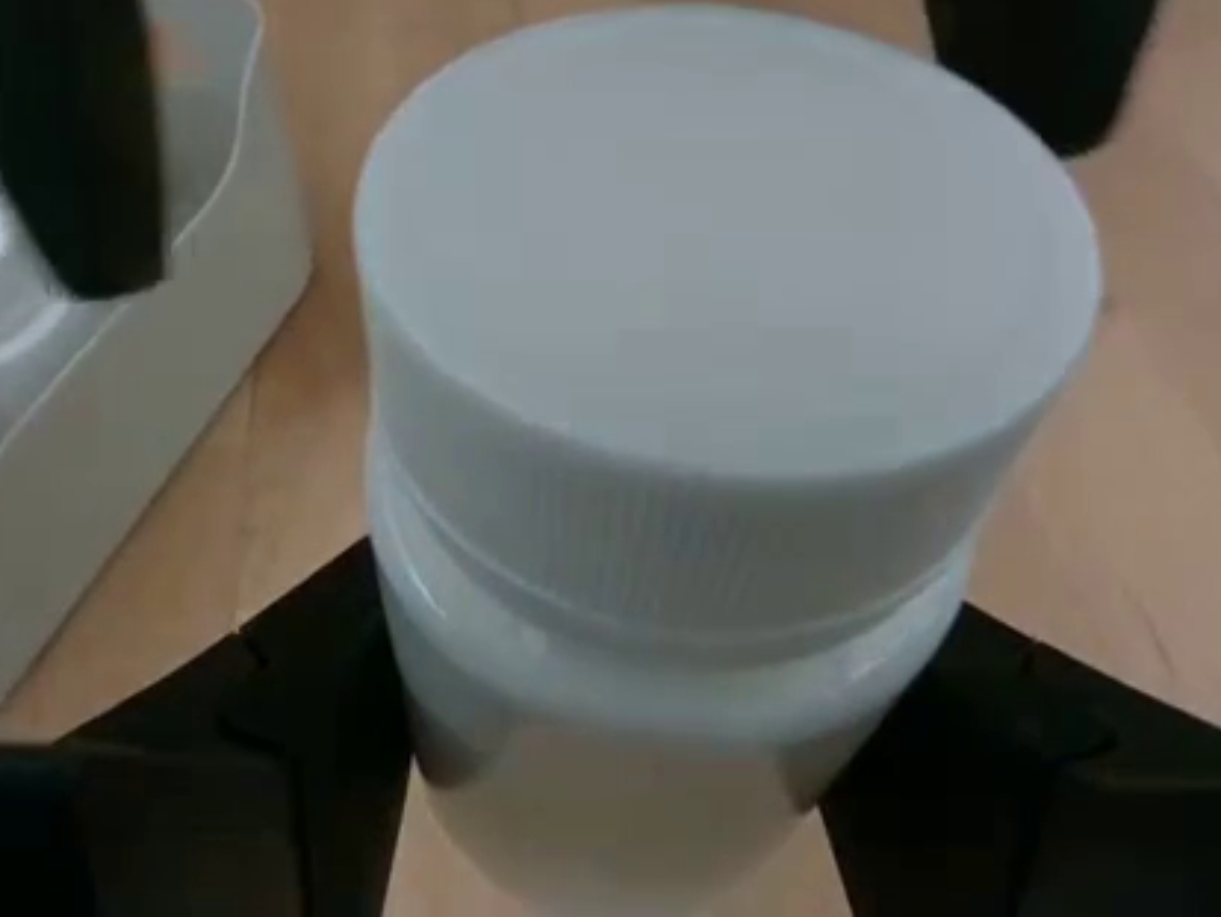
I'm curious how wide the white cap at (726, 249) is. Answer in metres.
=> 0.038 metres
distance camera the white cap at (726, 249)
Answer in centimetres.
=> 5.3 centimetres
